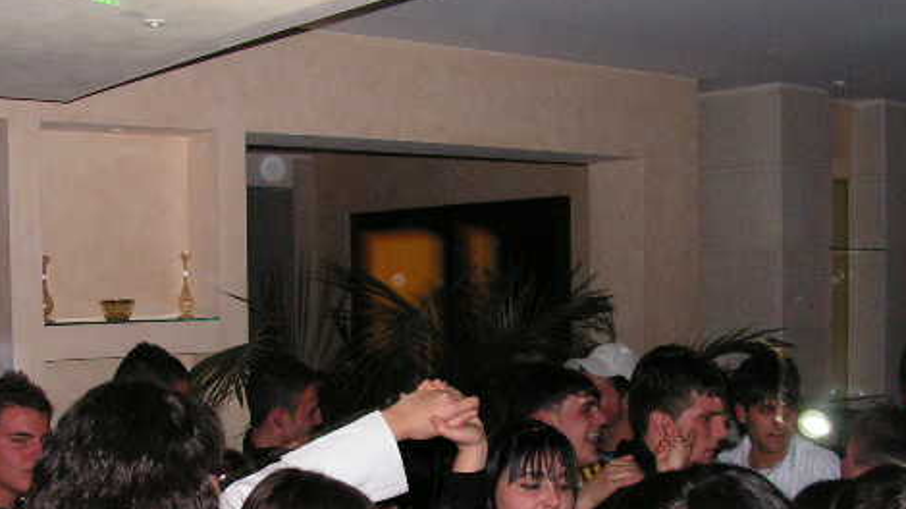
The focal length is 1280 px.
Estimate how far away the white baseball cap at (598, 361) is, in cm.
365.0
